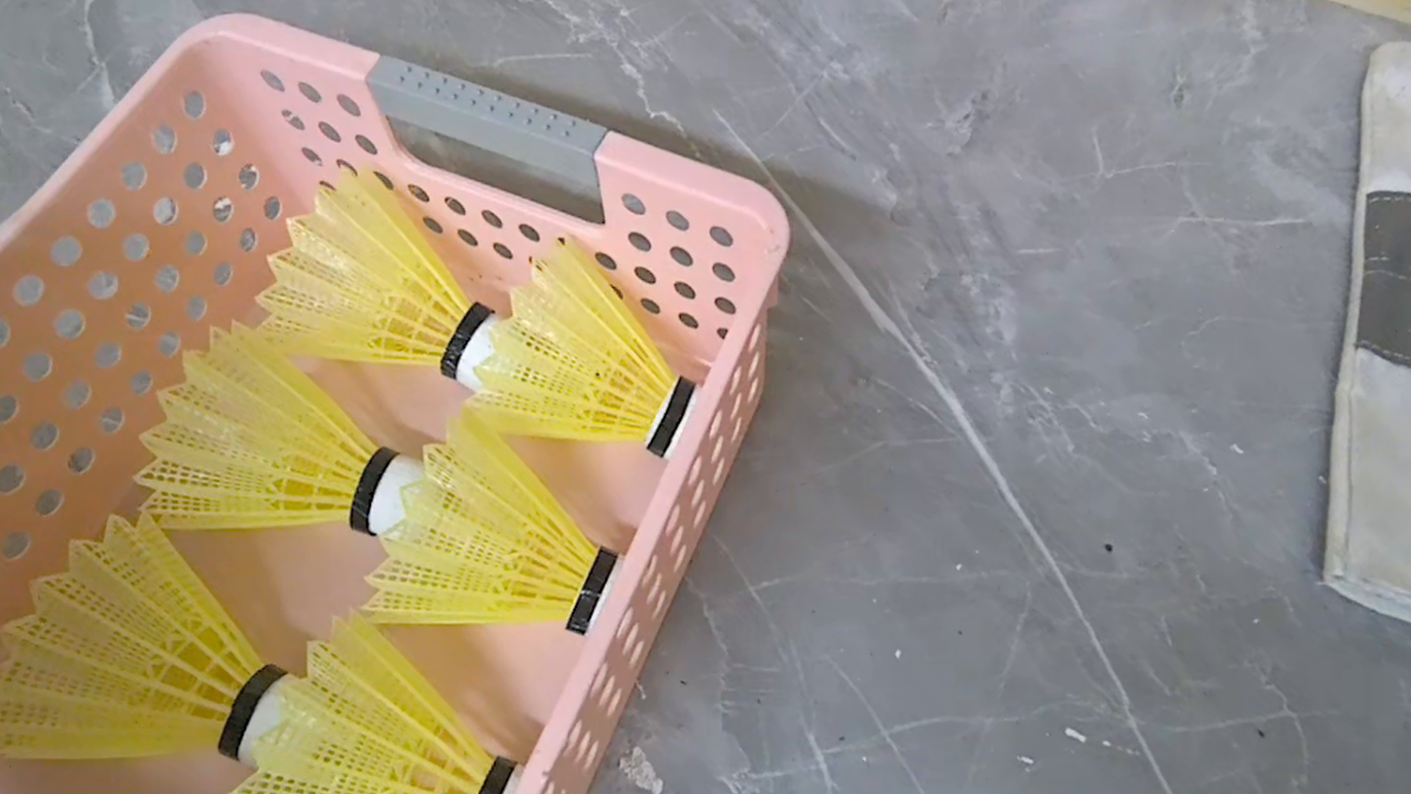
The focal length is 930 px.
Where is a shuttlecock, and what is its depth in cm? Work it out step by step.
Position in the image: (262, 452)
Opposite edges: (278, 527), (283, 343)
Size in the image = √((283 − 278)² + (527 − 343)²) = 184 px
Real size ≈ 5.5 cm
Depth = focal length × real size / size in the image = 930 × 5.5 / 184 = 27.8 cm
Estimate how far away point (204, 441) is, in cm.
28.2
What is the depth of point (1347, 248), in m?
0.373
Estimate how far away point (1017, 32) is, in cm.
42.3
